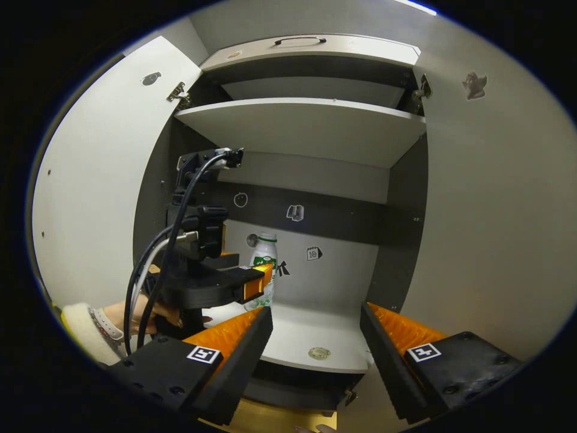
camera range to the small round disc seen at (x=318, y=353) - 24.0 cm
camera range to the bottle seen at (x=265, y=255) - 36.8 cm
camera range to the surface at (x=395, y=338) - 7.7 cm
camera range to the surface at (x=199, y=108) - 29.5 cm
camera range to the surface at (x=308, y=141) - 39.0 cm
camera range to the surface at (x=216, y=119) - 33.3 cm
